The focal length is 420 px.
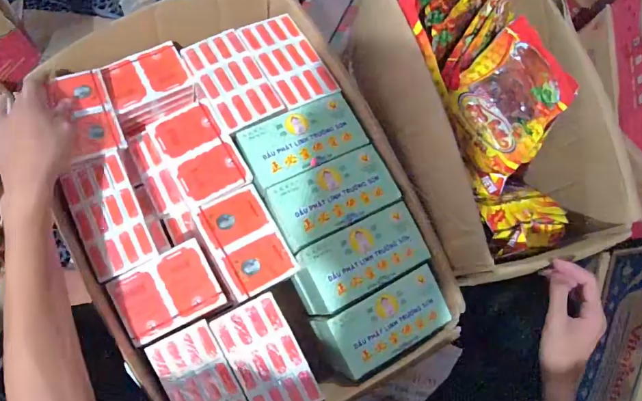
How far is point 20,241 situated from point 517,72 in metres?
0.614

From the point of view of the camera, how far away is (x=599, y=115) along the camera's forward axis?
533mm

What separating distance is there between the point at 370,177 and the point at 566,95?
1.270ft

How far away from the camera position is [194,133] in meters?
0.449

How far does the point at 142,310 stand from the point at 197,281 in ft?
0.221

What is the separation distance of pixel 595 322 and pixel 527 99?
1.005 feet

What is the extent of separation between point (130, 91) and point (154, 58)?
5.6 cm

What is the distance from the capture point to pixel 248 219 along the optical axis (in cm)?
45.4

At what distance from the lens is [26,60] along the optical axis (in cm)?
62.9

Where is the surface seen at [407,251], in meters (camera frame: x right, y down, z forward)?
(0.098, 0.055, 0.462)

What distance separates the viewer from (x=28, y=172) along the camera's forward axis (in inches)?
11.94

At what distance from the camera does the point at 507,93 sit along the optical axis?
1.737ft

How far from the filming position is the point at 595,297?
392mm

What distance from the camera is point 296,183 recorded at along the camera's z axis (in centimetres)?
45.6

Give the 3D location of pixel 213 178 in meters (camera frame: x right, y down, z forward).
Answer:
(-0.114, -0.024, 0.442)

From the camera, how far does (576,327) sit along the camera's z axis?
0.373 metres

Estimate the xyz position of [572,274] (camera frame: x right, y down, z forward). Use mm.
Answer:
(282, 69, 402)
